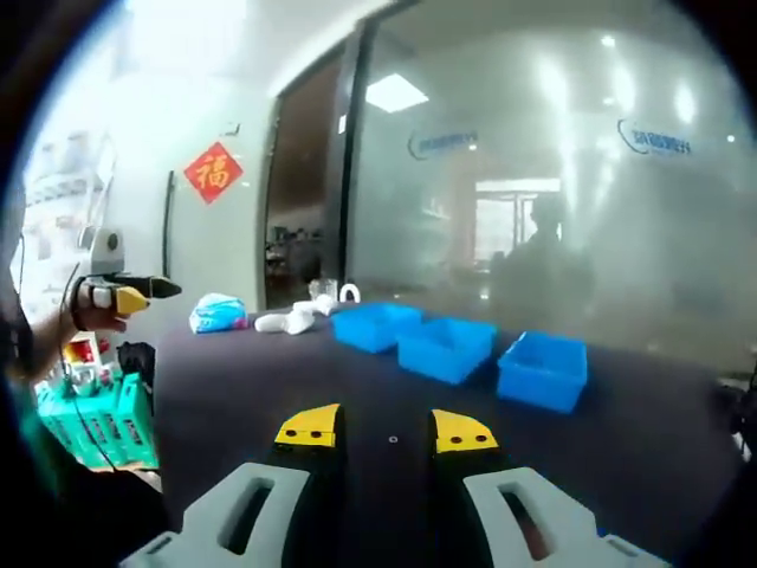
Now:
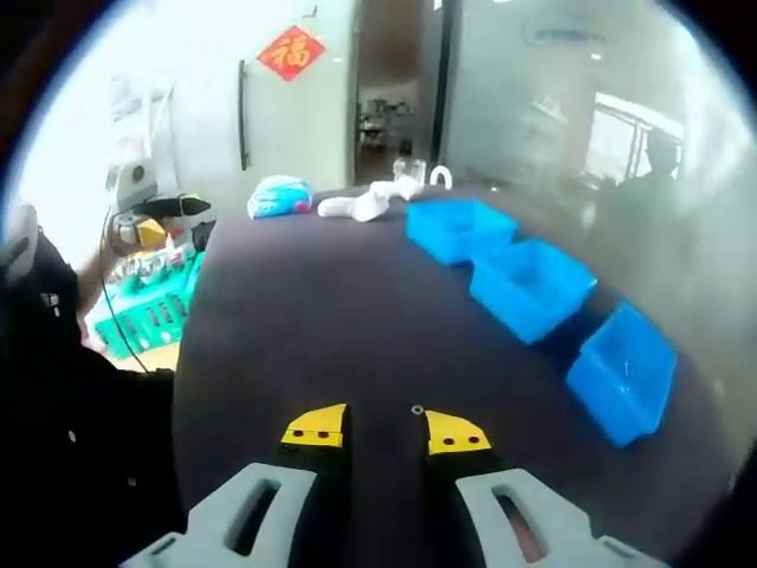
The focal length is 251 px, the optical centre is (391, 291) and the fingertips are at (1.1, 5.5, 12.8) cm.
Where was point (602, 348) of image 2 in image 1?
[518, 357]
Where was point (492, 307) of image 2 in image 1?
[421, 368]
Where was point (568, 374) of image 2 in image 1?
[497, 388]
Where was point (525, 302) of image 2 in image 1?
[446, 356]
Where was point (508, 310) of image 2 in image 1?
[434, 366]
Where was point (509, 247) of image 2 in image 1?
[422, 326]
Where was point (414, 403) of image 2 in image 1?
[389, 435]
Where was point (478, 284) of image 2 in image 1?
[404, 355]
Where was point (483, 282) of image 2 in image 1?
[408, 352]
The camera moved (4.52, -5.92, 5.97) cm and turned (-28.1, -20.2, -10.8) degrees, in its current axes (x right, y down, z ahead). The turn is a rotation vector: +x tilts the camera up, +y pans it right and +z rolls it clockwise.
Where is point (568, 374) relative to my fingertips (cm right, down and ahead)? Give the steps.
Same point in image 1: (497, 388)
Lens distortion: significant, but it mostly cancels in the depth
With the camera's turn undone = (497, 388) rotated by (28.1, 20.2, 10.8) degrees = (596, 296)
Shift in y = 296 − 374 = -78 px
Pixels from centre = 296 − 291 = 5 px
Depth = (focal length × move down − pixels from centre × move ahead) / shift = (251 × (-5.92) − 5 × 5.97) / (-78) = (-1485.92 − 29.85) / (-78) = -1515.77 / (-78) = 19.4 cm
Right of the camera ≈ 17.5 cm
Down from the camera ≈ 8.2 cm
From the fingertips = (right, down, depth) − fingertips = (17.5, 8.2, 19.4) − (1.1, 5.5, 12.8) = (16.4, 2.7, 6.6) cm
Between the fingers? no
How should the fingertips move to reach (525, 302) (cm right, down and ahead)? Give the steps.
Same point in image 1: (446, 356)
Lens distortion: small
With the camera's turn undone = (446, 356) rotated by (28.1, 20.2, 10.8) degrees = (547, 250)
Shift in y = 250 − 302 = -52 px
Pixels from centre = 250 − 291 = -41 px
Depth = (focal length × move down − pixels from centre × move ahead) / shift = (251 × (-5.92) − (-41) × 5.97) / (-52) = (-1485.92 − (-244.77)) / (-52) = -1241.15 / (-52) = 23.9 cm
Right of the camera ≈ 14.2 cm
Down from the camera ≈ 1.1 cm
From the fingertips = (right, down, depth) − fingertips = (14.2, 1.1, 23.9) − (1.1, 5.5, 12.8) = (13.1, -4.4, 11.1) cm
Between the fingers? no
